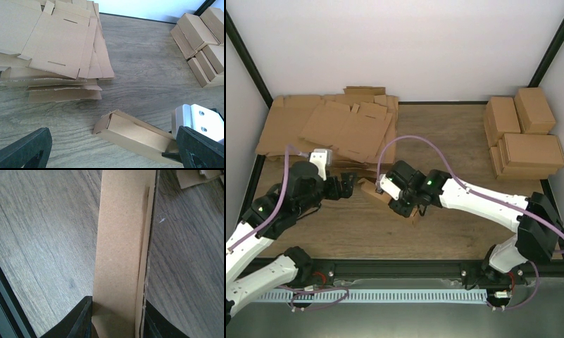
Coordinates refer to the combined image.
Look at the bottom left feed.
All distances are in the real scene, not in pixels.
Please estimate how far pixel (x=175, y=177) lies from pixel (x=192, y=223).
approx. 8 cm
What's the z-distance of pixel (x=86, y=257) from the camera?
approx. 21 cm
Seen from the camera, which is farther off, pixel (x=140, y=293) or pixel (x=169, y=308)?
pixel (x=169, y=308)
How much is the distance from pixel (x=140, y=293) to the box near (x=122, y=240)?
approx. 3 cm
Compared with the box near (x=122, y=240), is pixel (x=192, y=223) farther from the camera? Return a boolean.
true
